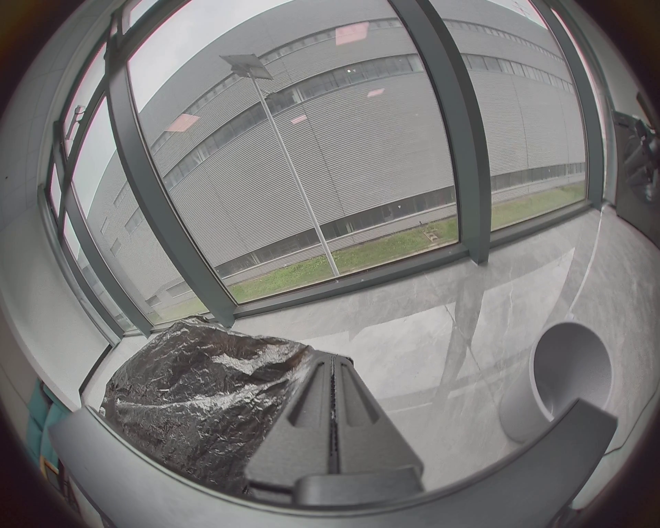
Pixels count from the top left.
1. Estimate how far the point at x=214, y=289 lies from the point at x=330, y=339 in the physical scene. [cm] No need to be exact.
65 cm
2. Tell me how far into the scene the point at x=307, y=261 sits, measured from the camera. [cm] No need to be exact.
84 cm
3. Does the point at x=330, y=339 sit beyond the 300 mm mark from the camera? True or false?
true
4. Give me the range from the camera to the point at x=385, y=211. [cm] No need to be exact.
72 cm
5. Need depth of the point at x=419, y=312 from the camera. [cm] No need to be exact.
64 cm
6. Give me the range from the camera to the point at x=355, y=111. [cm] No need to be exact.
53 cm
